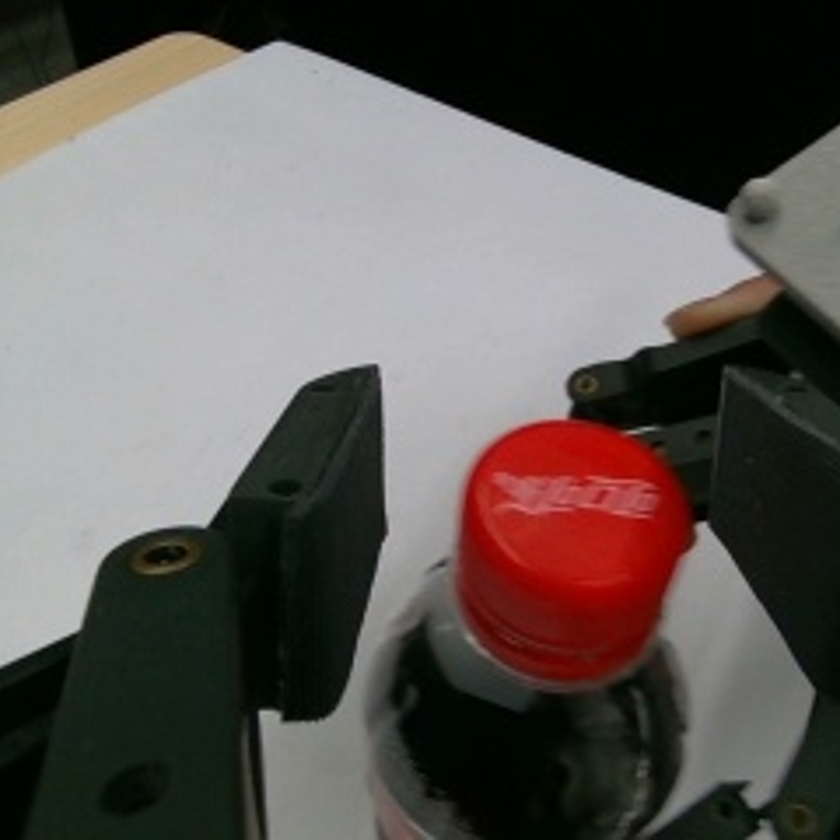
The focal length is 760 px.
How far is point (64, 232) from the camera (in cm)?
40.5
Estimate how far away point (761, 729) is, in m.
0.29
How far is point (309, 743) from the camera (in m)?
0.26
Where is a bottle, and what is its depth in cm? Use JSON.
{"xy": [523, 705], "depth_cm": 12.3}
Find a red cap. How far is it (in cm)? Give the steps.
Pixel: (575, 530)
Edge pixels: (515, 670), (613, 430)
Size in the image = √((613 − 515)² + (670 − 430)²) = 259 px
Real size ≈ 3.9 cm
Depth = focal length × real size ÷ size in the image = 760 × 3.9 ÷ 259 = 11.4 cm
